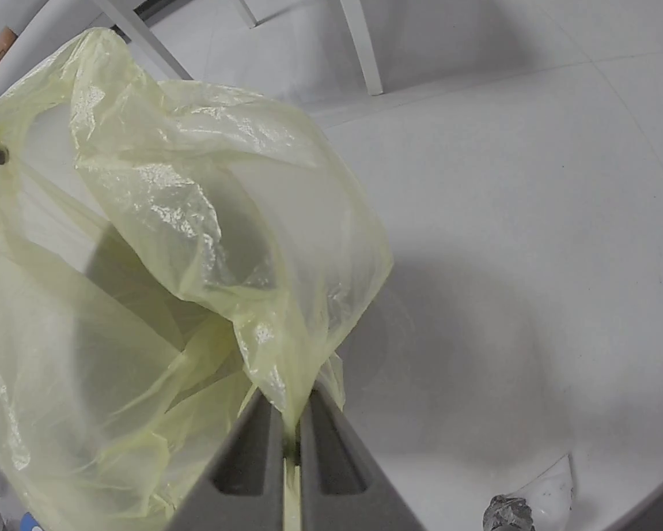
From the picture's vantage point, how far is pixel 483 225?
14.37 inches

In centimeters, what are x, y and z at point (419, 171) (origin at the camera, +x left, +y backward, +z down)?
(-12.7, -40.8, -13.0)

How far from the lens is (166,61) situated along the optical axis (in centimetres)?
39.5

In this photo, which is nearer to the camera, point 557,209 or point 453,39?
point 557,209

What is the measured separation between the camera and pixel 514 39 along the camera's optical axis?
1.338 feet

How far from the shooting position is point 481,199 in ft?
1.224

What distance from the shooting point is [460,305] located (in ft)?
1.157

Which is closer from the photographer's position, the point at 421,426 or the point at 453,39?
the point at 421,426

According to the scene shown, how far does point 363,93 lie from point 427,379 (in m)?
0.453

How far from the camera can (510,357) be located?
1.051ft

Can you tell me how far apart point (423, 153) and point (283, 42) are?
0.474 meters

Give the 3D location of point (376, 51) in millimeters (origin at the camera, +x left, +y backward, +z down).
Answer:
(-99, -493, -406)

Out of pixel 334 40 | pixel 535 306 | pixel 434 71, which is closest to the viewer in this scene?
pixel 535 306

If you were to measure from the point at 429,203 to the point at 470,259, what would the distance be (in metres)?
0.092

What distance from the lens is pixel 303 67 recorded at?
538 millimetres

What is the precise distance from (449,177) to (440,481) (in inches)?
14.94

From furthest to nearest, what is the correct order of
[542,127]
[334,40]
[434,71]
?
[334,40] → [434,71] → [542,127]

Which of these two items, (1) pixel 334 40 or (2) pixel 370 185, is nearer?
(2) pixel 370 185

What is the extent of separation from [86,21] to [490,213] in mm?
1651

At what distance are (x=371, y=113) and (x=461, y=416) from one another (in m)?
0.450

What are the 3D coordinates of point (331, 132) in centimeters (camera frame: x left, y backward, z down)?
(-0.4, -47.2, -22.0)

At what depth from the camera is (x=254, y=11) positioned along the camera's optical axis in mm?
676

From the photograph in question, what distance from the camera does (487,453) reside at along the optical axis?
0.301 m
